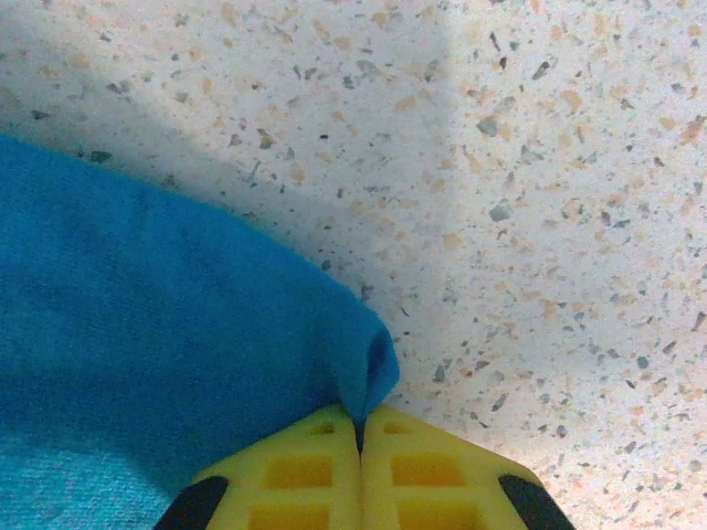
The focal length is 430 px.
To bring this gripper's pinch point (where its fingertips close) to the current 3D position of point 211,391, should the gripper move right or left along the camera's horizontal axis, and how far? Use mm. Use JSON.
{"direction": "left", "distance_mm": 31}

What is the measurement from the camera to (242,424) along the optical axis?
0.09 metres

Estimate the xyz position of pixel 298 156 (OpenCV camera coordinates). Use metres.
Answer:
(-0.011, -0.021, 0.081)

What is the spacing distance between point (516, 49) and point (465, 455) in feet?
0.24

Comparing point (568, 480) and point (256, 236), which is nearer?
point (256, 236)

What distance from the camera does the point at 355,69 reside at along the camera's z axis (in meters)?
0.08

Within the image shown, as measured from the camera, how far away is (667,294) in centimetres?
9.5

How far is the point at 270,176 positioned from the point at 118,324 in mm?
40

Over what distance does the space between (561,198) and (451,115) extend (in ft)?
0.09

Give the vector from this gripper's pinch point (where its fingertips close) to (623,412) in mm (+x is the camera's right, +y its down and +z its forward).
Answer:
(62, -1, 8)

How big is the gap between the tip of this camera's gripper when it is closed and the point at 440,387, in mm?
19

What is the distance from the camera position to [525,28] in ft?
0.26

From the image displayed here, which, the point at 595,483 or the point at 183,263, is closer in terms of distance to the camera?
the point at 183,263

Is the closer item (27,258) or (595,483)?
(27,258)

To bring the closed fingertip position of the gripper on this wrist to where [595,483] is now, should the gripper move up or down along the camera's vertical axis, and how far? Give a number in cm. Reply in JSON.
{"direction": "down", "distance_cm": 1.8}

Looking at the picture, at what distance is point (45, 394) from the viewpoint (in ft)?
0.27

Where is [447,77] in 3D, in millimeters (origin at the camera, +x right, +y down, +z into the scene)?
(17, -36, 81)

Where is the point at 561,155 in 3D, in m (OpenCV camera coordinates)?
(0.041, -0.023, 0.086)

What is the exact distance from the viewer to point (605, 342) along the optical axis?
96 mm

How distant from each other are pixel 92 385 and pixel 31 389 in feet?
0.03

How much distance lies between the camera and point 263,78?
0.256 ft

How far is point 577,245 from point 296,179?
0.06m

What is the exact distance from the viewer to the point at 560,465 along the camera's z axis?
10.3 cm

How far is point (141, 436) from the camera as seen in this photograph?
8.8 cm

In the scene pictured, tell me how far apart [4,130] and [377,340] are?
78 mm
